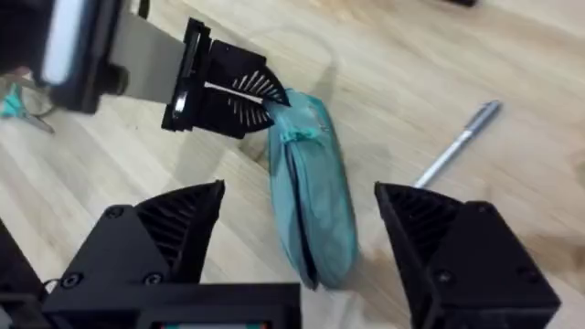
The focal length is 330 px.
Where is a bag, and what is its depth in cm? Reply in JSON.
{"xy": [309, 190], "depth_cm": 33.9}
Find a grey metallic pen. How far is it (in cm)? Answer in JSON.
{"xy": [482, 118], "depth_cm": 36.5}
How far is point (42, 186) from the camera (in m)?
0.579
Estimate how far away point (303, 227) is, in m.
0.332
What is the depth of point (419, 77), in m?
0.406
